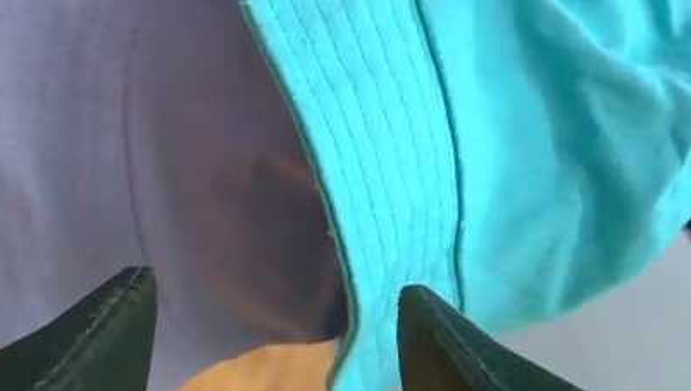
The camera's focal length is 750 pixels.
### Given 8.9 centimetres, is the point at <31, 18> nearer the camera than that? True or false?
false

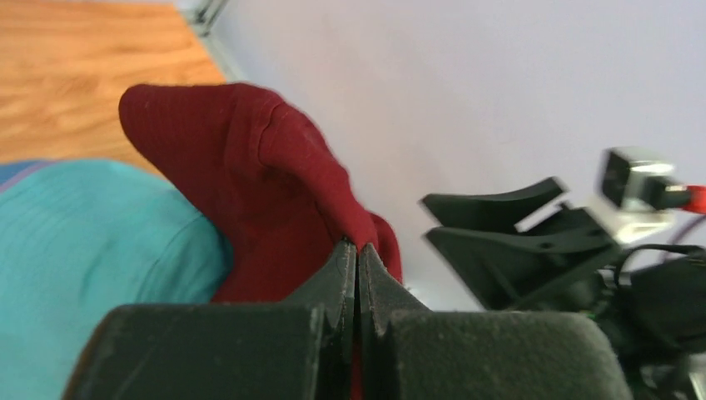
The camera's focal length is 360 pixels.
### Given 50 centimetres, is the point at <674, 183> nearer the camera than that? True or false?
true

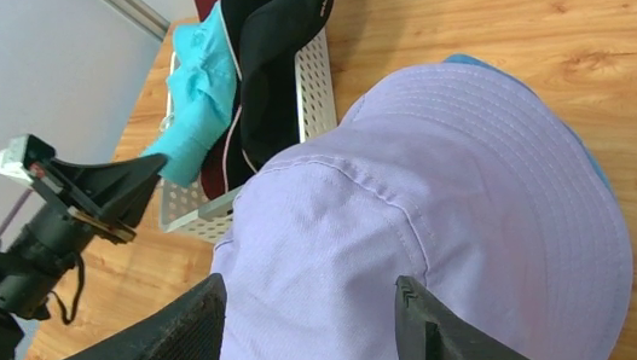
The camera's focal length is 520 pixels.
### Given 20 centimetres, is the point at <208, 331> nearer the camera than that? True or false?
true

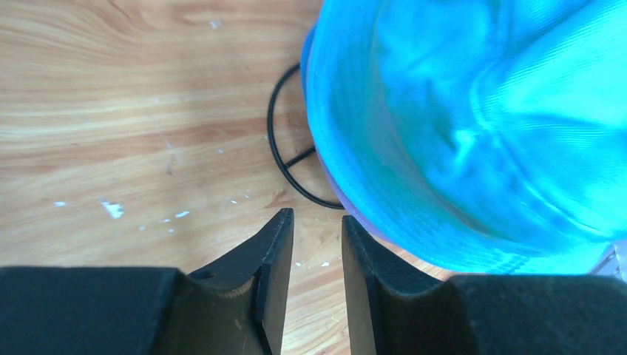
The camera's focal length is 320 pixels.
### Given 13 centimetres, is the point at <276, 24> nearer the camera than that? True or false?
false

